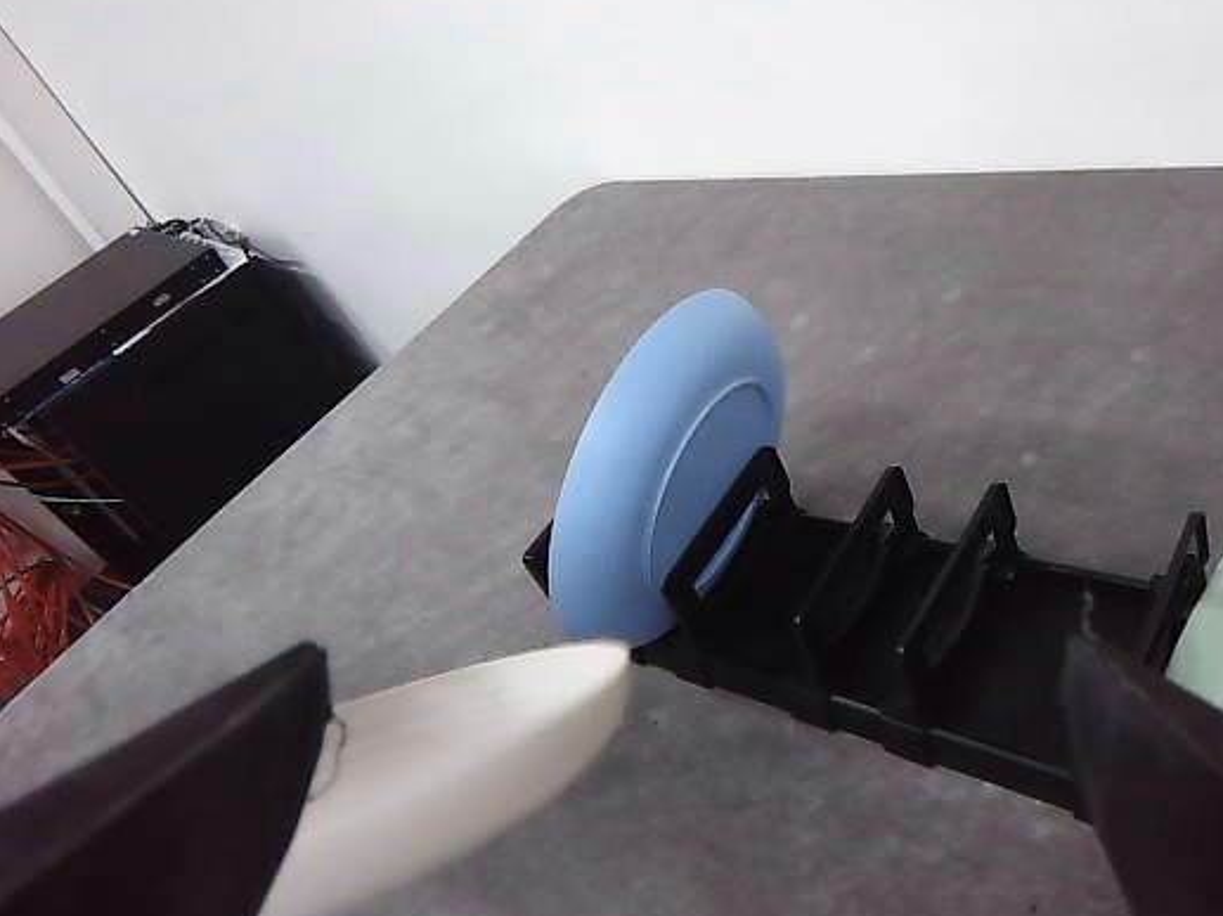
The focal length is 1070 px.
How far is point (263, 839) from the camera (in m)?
0.097
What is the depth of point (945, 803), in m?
0.473
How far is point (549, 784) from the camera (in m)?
0.369
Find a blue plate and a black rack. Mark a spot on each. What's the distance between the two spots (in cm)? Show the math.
Blue plate: at (689, 403), depth ≈ 49.7 cm
Black rack: at (874, 628), depth ≈ 53.9 cm
Difference across the image ≈ 14.6 cm
Depth difference = 53.9 − 49.7 = 4.2 cm
Distance = √(difference across the image² + depth difference²) = √(14.6² + 4.2²) = 15.2 cm
